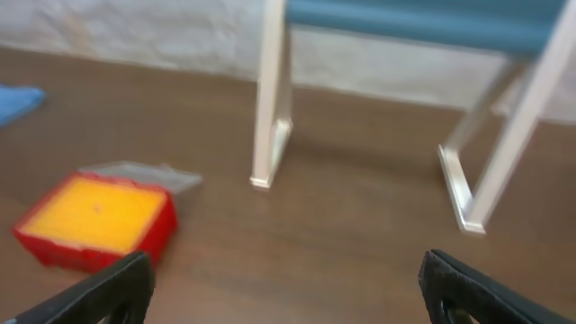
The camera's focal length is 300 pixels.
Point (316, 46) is 8.8cm above the table.
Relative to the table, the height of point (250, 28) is 10.8cm.
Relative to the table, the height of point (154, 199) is 5.7cm.
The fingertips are 21.6cm off the table.
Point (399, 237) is 0.0cm above the table.
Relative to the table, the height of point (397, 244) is 0.0cm.
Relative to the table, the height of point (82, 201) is 5.7cm.
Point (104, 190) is 5.7cm above the table.
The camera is 30.7cm above the table.
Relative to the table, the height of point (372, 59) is 7.5cm.
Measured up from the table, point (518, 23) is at 23.2cm.
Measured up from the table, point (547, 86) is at 18.5cm.
